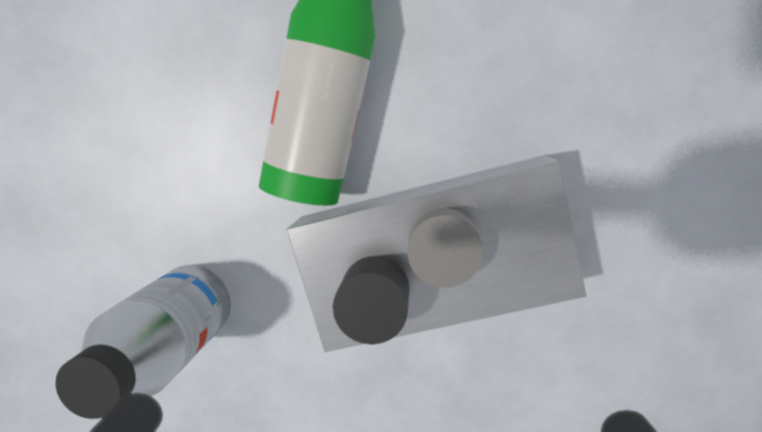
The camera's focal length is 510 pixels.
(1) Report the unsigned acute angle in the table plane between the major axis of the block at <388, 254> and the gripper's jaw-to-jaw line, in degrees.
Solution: 17 degrees
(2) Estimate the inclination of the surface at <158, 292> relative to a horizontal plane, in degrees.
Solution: 90 degrees
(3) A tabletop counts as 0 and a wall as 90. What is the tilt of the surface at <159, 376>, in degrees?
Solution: 61 degrees
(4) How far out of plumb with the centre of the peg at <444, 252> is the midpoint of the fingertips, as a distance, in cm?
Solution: 2 cm
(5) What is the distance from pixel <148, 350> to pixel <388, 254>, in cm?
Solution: 13 cm
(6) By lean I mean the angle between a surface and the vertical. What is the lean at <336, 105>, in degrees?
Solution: 53 degrees
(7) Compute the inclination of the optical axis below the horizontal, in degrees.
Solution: 78 degrees
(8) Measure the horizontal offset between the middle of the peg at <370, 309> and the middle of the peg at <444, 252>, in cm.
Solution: 5 cm
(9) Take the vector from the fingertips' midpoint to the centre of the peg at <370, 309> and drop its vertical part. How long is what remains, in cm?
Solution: 3 cm
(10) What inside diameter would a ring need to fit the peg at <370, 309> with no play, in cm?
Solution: 4 cm
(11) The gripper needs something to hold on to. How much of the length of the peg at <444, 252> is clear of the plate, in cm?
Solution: 2 cm
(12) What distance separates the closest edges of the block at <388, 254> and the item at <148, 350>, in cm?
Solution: 6 cm
